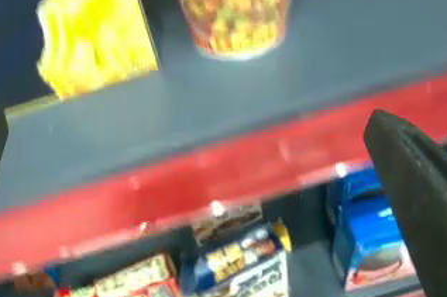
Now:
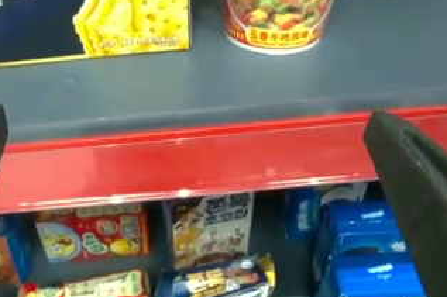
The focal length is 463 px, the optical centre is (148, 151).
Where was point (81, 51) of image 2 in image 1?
[53, 95]
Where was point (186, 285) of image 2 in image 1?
[208, 265]
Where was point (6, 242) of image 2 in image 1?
hidden
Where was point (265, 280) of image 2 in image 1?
[281, 247]
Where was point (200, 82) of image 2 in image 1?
[176, 105]
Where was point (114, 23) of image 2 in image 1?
[79, 62]
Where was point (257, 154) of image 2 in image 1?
[244, 169]
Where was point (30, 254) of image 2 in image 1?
hidden
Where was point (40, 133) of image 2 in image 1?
[33, 193]
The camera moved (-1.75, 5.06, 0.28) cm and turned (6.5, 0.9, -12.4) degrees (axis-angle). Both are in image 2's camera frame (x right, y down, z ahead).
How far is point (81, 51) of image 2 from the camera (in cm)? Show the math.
Same point in image 1: (53, 95)
Lens distortion: small
Corrected for the turn = (53, 95) rotated by (-6.5, -0.9, 12.4) degrees = (55, 128)
Shift in y = 128 − 51 = 77 px
Pixels from centre = 128 − 151 = -23 px
Depth = (focal length × move down − pixels from centre × move ahead) / shift = (463 × 5.06 − (-23) × 0.28) / 77 = (2342.78 − (-6.44)) / 77 = 2349.22 / 77 = 30.5 cm
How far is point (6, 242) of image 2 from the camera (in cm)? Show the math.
Same point in image 1: hidden, so can't triangulate
Depth ≈ 61.2 cm
